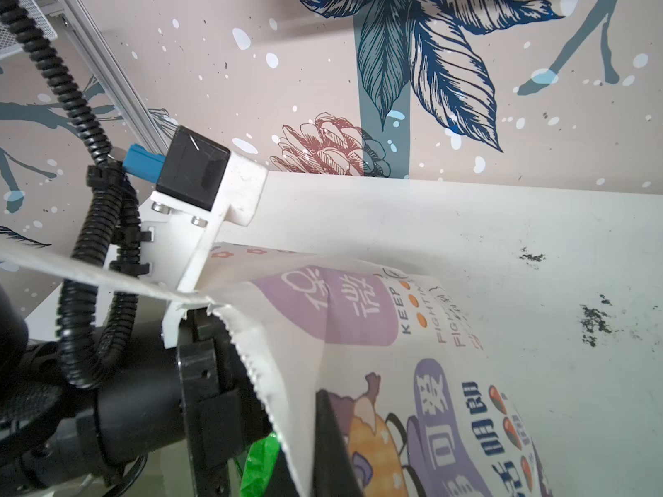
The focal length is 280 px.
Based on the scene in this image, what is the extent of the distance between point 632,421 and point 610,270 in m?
0.165

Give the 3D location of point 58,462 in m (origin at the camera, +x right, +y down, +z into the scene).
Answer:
(-0.107, 0.079, 0.102)

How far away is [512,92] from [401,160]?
18.2 centimetres

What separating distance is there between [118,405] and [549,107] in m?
0.549

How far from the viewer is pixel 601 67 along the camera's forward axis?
36.4 centimetres

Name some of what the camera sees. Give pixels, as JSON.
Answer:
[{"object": "green packet", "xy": [258, 467]}, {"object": "printed outer wall", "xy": [388, 343]}]

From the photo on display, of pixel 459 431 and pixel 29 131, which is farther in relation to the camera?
pixel 29 131

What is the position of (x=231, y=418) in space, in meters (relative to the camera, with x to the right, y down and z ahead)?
(-0.042, 0.065, 0.113)

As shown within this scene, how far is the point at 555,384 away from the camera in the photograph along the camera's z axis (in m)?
0.297

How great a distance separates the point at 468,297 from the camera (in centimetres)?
36.8

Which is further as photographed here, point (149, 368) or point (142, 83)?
point (142, 83)

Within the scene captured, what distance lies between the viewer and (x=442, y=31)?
387mm

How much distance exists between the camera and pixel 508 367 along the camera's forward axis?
12.30 inches

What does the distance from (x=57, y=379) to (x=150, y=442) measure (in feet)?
0.148

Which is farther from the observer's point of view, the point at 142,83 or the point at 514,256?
the point at 142,83

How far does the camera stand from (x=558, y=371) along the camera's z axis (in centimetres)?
30.3

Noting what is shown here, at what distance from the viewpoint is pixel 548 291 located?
35.7 centimetres

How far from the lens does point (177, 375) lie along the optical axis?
0.121 metres
